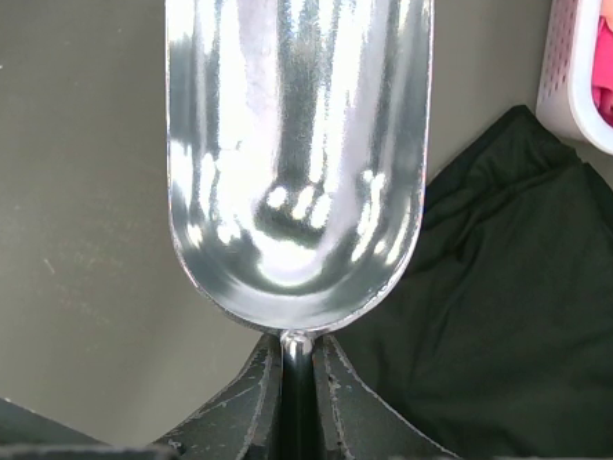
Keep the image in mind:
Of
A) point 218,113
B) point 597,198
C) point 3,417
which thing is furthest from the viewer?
point 597,198

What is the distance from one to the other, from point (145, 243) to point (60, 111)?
10.3 cm

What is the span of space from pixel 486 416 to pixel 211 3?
335 mm

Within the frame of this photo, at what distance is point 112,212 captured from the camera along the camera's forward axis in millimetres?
367

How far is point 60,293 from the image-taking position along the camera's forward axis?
359 mm

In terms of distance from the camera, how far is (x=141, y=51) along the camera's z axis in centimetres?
37.5

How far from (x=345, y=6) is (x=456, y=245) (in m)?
0.263

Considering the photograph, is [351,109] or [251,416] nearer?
[251,416]

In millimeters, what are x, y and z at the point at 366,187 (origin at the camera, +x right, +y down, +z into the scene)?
(14, -10, 128)

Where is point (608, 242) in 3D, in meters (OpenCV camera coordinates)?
(0.211, 0.009, 0.372)

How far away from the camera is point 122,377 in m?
0.363

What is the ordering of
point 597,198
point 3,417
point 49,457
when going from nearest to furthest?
point 49,457, point 3,417, point 597,198

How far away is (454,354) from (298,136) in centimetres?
28.0

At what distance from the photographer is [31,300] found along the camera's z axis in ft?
1.169

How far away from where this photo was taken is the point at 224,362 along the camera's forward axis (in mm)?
374

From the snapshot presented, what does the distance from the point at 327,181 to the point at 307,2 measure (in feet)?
0.126

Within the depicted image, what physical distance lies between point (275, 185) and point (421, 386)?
274mm

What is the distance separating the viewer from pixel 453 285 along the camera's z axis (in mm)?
353

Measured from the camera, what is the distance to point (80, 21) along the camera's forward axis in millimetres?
370

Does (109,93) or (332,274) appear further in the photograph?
(109,93)

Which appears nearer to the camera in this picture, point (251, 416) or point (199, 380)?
point (251, 416)

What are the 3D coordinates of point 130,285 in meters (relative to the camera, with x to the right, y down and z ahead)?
(-0.119, 0.038, 0.367)

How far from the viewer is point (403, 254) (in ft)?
0.419
